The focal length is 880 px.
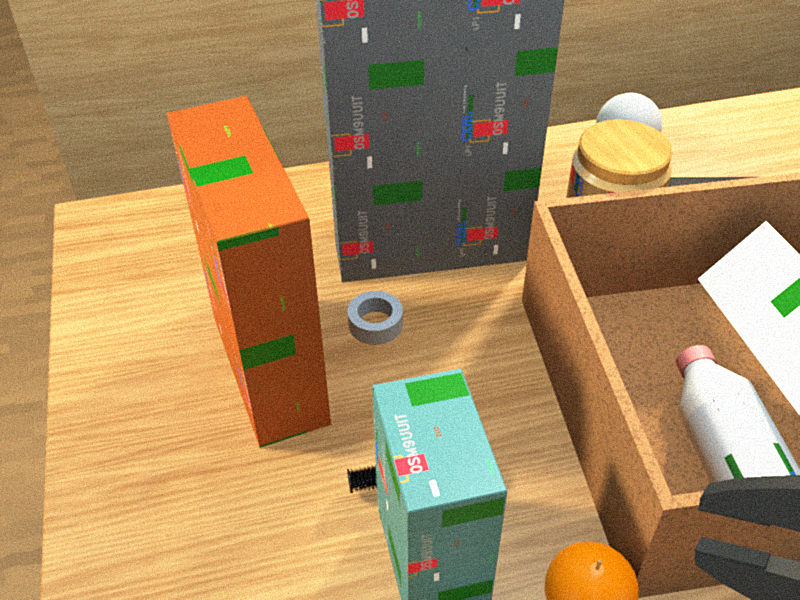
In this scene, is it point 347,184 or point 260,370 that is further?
point 347,184

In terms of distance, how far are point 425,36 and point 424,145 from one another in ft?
0.333

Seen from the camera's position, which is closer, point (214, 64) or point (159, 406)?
point (159, 406)

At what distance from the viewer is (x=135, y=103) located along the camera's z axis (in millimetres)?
1062

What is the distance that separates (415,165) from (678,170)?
0.359 m

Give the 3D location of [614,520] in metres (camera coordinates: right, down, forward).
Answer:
(0.154, 0.159, 0.635)

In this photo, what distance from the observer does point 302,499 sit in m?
0.683

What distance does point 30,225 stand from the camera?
218.4 cm

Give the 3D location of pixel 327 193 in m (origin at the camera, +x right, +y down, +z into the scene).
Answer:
(-0.078, -0.114, 0.946)

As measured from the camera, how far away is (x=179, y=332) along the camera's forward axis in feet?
2.647

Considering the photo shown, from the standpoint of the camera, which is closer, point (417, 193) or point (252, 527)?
point (252, 527)

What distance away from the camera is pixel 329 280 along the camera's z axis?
853 millimetres

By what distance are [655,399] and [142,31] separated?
2.264 ft

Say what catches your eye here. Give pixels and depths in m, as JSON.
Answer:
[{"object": "box", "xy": [437, 488], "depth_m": 0.513}]

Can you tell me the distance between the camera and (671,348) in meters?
0.785

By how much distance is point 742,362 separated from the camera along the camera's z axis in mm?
773

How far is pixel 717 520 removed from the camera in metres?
0.560

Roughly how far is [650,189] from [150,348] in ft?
1.516
